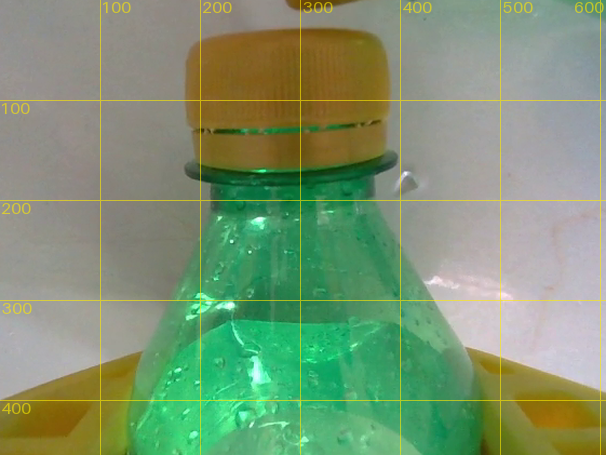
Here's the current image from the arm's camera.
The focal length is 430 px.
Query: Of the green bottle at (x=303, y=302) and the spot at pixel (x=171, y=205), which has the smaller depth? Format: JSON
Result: {"value": "green bottle at (x=303, y=302)"}
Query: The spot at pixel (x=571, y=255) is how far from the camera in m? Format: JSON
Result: {"value_m": 0.107}
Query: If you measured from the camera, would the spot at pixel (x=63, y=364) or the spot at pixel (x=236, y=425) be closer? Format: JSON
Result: {"value": "spot at pixel (x=236, y=425)"}
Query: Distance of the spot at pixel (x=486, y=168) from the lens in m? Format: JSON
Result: {"value_m": 0.097}
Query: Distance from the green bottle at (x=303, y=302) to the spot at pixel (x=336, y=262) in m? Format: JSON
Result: {"value_m": 0.009}
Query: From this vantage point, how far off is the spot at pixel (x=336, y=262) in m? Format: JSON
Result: {"value_m": 0.069}
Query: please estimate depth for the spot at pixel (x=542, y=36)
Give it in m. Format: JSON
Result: {"value_m": 0.086}
